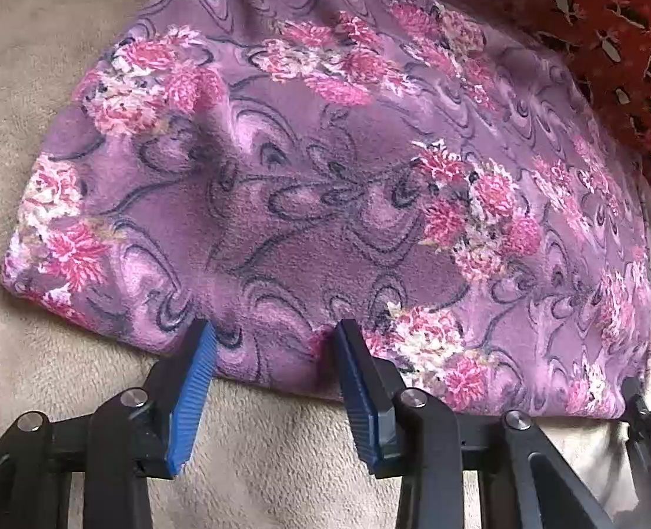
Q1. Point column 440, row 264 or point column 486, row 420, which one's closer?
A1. point column 486, row 420

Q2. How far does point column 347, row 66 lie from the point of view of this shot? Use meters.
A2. 0.151

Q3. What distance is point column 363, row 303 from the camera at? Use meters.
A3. 0.132

